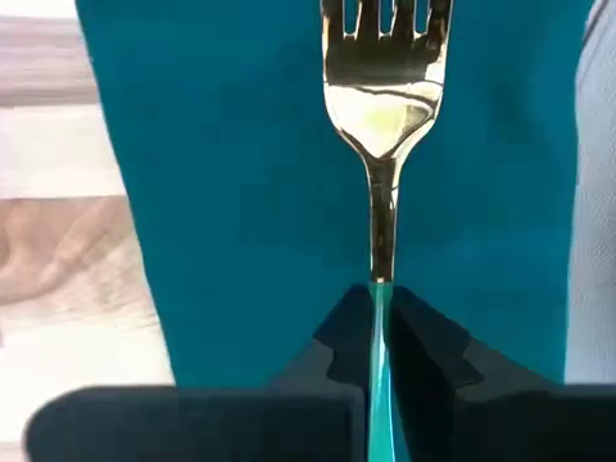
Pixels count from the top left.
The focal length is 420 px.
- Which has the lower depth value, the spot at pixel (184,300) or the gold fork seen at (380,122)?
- The gold fork seen at (380,122).
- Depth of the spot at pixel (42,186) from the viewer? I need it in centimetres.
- 11.6 centimetres.
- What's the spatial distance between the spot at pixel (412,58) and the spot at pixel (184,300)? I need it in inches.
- 3.4 inches.
